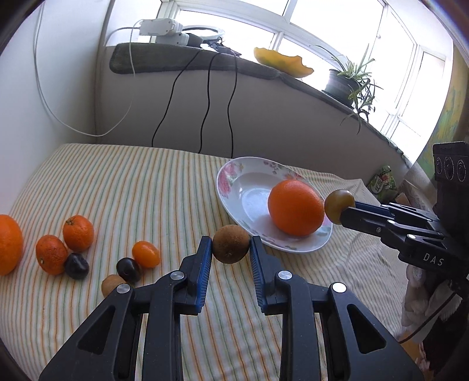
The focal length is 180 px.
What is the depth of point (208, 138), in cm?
46.2
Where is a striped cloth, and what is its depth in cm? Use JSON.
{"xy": [157, 196], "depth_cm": 21.8}
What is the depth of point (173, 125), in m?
0.410
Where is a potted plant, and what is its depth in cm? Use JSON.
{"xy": [354, 95], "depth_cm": 38.3}
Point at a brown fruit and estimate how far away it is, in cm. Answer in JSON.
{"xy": [230, 242], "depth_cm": 11.0}
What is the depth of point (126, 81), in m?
0.314
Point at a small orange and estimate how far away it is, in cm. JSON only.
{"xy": [147, 256], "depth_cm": 14.4}
